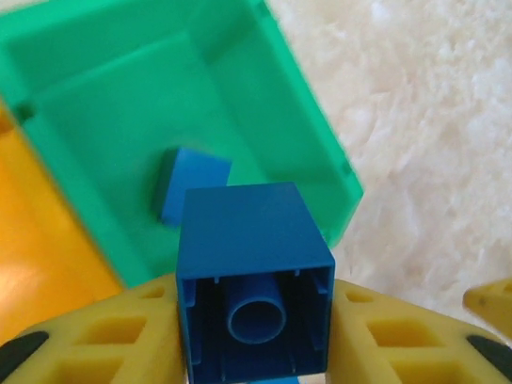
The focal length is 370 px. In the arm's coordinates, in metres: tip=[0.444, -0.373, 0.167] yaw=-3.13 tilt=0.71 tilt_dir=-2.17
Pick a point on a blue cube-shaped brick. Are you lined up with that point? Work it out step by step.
Blue cube-shaped brick: at (256, 265)
Where the gripper would land if it went straight down: (256, 296)
Offset right in the picture: about -0.010 m
Offset up in the picture: about 0.011 m
Picture right, in the arm's axes = (cos(yaw), sin(yaw)) = (cos(-3.13), sin(-3.13)) = (-1.000, -0.012)
Picture up, in the arm's axes = (-sin(yaw), cos(yaw)) = (0.012, -1.000)
Move = offset right * picture right + offset up * picture up = -0.010 * (-1.000, -0.012) + 0.011 * (0.012, -1.000) = (0.010, -0.011) m
Target = tip + move = (0.444, -0.373) + (0.010, -0.011) = (0.454, -0.384) m
Distance to move = sqrt(0.010^2 + (-0.011)^2) = 0.015 m
Lined up (within 0.02 m)? 0.015 < 0.02, so yes
